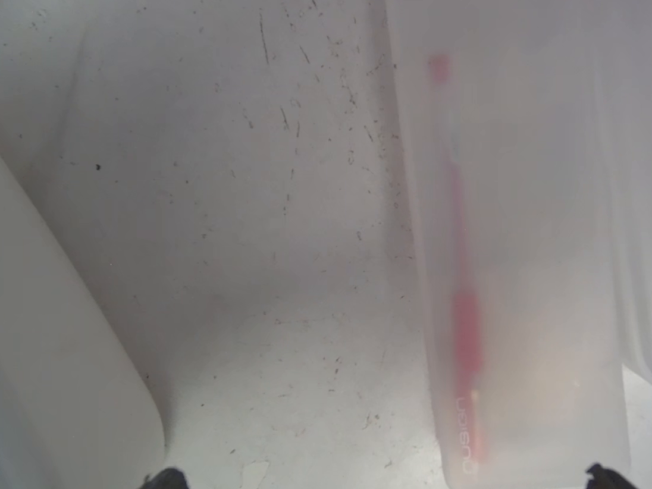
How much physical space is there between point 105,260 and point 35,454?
3.54 inches

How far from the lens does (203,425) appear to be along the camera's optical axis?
193 mm

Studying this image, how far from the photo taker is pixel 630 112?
0.472 feet

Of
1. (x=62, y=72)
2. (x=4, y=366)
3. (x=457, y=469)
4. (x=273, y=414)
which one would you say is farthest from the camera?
(x=62, y=72)

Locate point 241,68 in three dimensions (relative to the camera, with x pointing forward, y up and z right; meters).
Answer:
(0.186, 0.071, -0.035)

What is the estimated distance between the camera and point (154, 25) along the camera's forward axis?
0.644 feet

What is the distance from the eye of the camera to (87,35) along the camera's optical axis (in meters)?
0.205

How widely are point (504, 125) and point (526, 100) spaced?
13 mm

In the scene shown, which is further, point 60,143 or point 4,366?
point 60,143

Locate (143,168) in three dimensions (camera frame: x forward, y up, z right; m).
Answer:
(0.199, 0.031, -0.079)

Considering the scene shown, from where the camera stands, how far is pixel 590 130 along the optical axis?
0.148 metres

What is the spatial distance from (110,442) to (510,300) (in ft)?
0.534

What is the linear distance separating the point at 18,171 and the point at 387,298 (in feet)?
0.592

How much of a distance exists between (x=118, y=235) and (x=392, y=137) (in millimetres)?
132

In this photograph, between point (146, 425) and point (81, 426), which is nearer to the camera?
point (81, 426)

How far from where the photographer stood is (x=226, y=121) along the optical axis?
0.188 m

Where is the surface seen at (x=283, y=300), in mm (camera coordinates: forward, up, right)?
(183, -24, -17)

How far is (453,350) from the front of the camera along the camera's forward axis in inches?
6.42

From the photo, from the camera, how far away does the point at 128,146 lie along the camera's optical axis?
201mm

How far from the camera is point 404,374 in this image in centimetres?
16.9

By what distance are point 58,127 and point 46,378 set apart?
0.366ft

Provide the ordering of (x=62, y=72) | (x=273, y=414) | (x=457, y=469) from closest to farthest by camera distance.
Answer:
(x=457, y=469), (x=273, y=414), (x=62, y=72)
